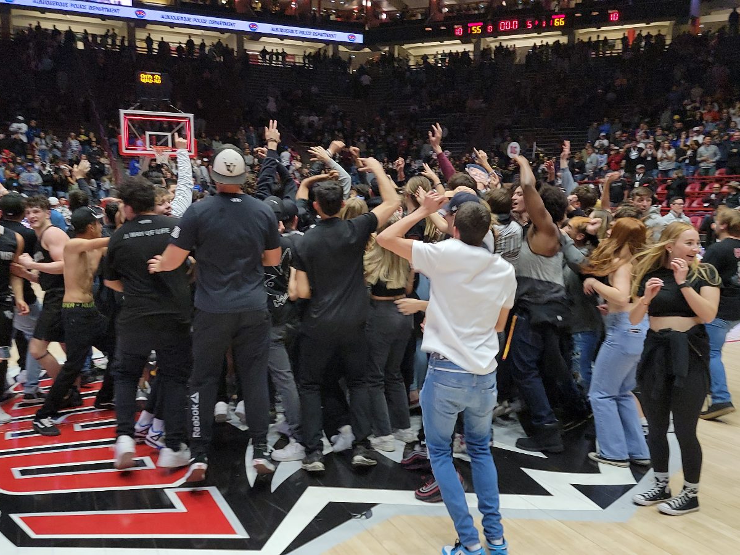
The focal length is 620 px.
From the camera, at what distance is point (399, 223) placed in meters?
3.20

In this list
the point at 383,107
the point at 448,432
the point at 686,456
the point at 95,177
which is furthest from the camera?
the point at 383,107

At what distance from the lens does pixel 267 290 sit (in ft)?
14.5

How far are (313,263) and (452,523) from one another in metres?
1.67

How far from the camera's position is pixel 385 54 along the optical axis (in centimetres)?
2823

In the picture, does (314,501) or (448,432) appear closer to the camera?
(448,432)

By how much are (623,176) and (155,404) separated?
14141mm

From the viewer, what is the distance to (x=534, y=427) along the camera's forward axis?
4466 mm

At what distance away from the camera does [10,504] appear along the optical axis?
3.49 m

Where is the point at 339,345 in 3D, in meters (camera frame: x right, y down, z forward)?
(-0.19, 0.42, 3.83)

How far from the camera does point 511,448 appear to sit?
4477 millimetres

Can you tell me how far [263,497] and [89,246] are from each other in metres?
2.17

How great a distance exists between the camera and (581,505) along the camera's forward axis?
12.1 feet

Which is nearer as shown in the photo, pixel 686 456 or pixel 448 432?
pixel 448 432

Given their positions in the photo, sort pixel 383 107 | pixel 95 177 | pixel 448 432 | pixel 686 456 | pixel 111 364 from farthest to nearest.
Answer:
pixel 383 107 → pixel 95 177 → pixel 111 364 → pixel 686 456 → pixel 448 432

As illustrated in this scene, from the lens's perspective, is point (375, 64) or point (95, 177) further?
point (375, 64)

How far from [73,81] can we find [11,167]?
24.1ft

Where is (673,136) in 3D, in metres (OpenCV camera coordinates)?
(8.00, -3.73, 16.90)

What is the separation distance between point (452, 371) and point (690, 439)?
1.52 metres

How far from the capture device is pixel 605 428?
4253mm

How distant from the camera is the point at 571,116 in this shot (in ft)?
73.8

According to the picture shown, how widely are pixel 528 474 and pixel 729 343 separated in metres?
5.06

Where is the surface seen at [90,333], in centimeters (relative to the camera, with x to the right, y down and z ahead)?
(-209, 42, 454)
